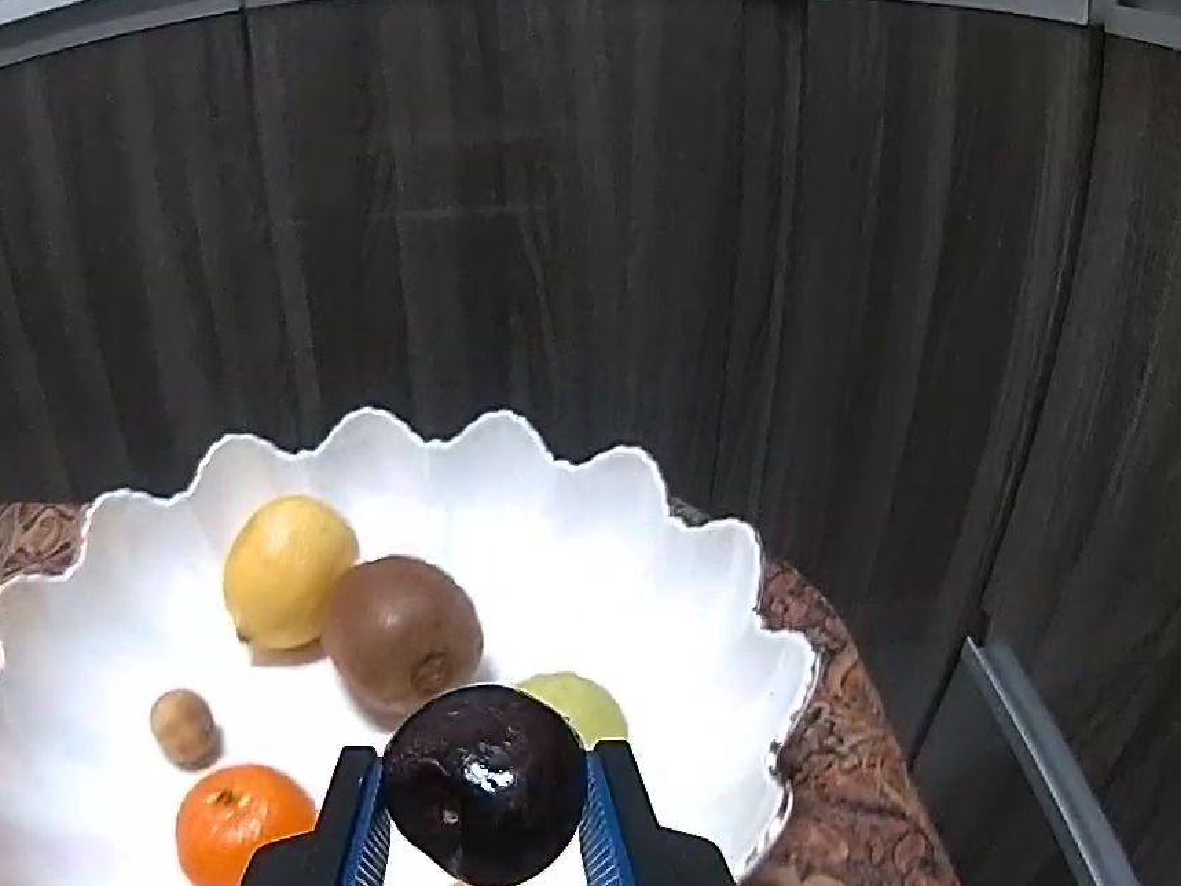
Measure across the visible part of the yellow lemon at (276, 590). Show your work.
Actual span ≈ 6.4 cm
Edge pixels: (250, 648), (317, 500)
Apparent span = sqrt((317 - 250)^2 + (648 - 500)^2) = 162 px
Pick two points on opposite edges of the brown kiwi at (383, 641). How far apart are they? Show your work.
Actual span ≈ 5.3 cm
Edge pixels: (337, 671), (464, 591)
Apparent span = sqrt((464 - 337)^2 + (671 - 591)^2) = 150 px
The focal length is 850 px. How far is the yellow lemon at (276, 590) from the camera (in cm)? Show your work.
Distance from the camera = focal length * actual span / apparent span = 850 * 6.4 / 162 = 33.6 cm
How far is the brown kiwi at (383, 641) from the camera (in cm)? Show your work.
Distance from the camera = focal length * actual span / apparent span = 850 * 5.3 / 150 = 30.0 cm
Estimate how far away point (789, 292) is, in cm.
67.6
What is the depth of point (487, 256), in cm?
68.8
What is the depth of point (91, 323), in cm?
71.1
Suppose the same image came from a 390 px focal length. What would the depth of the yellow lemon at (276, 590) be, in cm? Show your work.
Distance from the camera = focal length * actual span / apparent span = 390 * 6.4 / 162 = 15.4 cm
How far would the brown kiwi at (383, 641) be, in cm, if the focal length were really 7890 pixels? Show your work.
Distance from the camera = focal length * actual span / apparent span = 7890 * 5.3 / 150 = 278.8 cm
